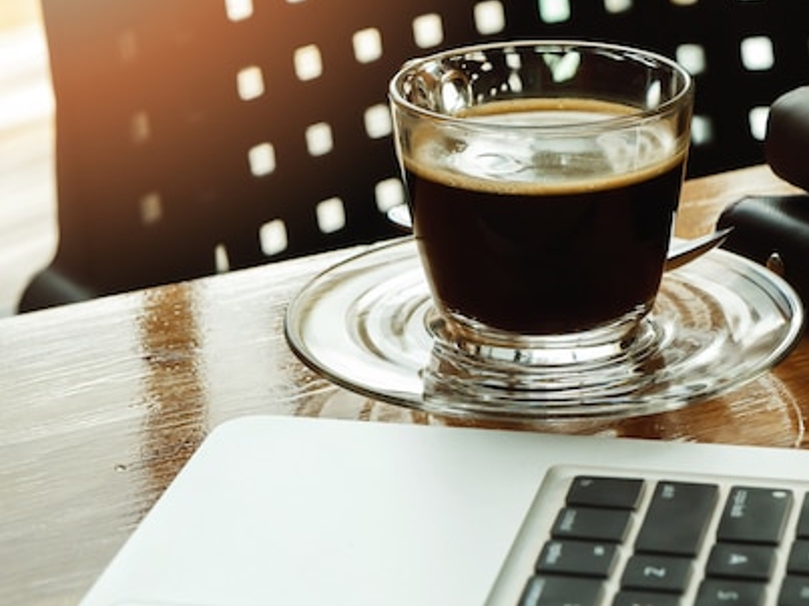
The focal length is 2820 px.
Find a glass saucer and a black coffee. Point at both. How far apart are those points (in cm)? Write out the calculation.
Glass saucer: pixel (649, 372), depth ≈ 73.4 cm
Black coffee: pixel (545, 221), depth ≈ 72.9 cm
Difference in the image plane ≈ 4.8 cm
Depth difference = 73.4 − 72.9 = 0.5 cm
Distance = √(difference in the image plane² + depth difference²) = √(4.8² + 0.5²) = 4.8 cm
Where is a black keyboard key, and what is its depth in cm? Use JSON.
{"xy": [577, 558], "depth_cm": 63.6}
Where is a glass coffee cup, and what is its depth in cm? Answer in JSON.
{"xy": [543, 193], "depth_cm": 72.5}
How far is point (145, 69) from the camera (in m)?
0.983
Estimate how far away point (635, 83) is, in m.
0.791
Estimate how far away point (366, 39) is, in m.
1.036
